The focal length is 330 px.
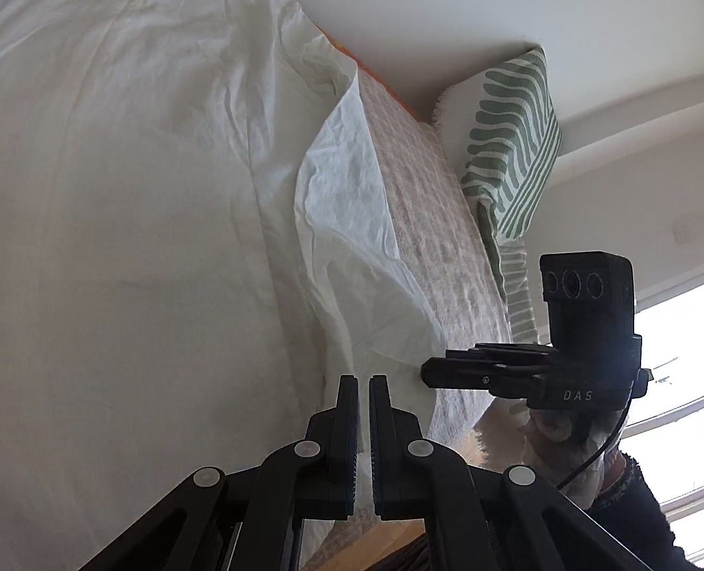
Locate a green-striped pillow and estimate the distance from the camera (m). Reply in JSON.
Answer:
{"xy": [512, 150], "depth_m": 0.661}

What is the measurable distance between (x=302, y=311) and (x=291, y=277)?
19mm

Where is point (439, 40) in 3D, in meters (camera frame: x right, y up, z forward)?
(0.182, 0.533, 0.537)

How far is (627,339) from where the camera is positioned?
0.15 m

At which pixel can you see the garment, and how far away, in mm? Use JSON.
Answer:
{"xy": [104, 213], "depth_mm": 109}

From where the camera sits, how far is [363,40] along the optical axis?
0.51 metres

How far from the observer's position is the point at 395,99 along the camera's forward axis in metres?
0.59

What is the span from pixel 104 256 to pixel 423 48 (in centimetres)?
71.8

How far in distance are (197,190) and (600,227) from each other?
61.80 inches

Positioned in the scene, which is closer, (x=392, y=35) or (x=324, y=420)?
(x=324, y=420)

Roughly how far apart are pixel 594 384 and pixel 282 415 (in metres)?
0.19

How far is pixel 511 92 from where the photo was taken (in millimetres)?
611

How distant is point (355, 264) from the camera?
0.651 ft

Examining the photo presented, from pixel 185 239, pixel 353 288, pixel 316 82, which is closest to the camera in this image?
pixel 185 239

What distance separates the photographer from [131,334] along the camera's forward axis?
0.346 feet

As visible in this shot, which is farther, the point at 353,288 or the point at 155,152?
the point at 353,288

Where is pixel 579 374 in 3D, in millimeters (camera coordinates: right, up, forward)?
(142, -54, 161)

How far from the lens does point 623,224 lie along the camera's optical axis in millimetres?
1081

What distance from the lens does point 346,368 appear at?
0.17 meters

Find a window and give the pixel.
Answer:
(703, 372)
